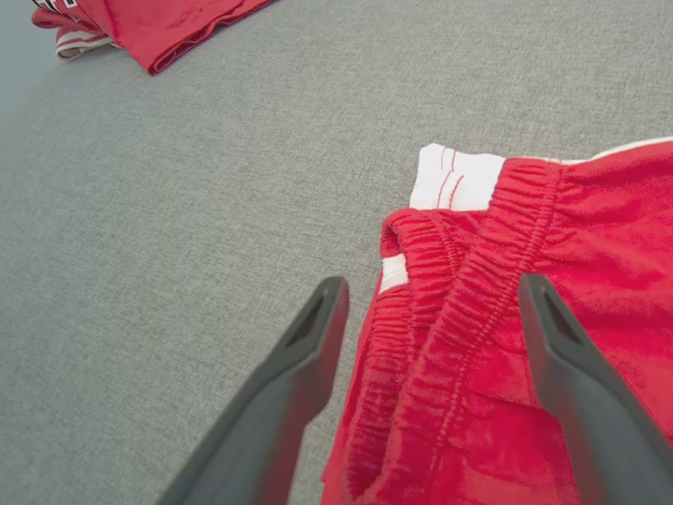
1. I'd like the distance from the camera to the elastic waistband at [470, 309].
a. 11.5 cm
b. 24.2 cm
a.
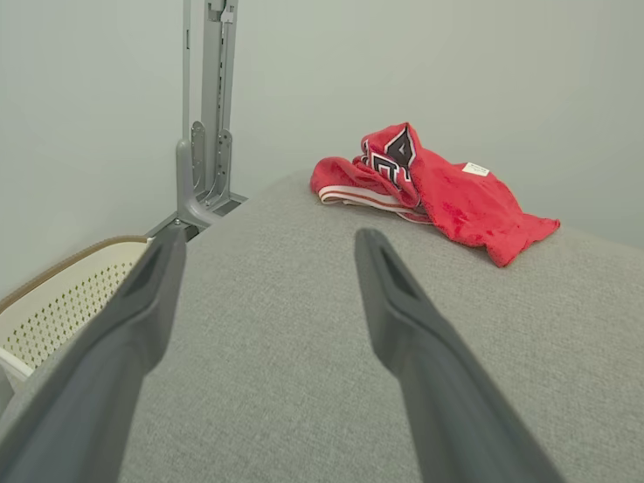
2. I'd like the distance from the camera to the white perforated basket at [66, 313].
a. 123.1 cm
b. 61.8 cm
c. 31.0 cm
b.
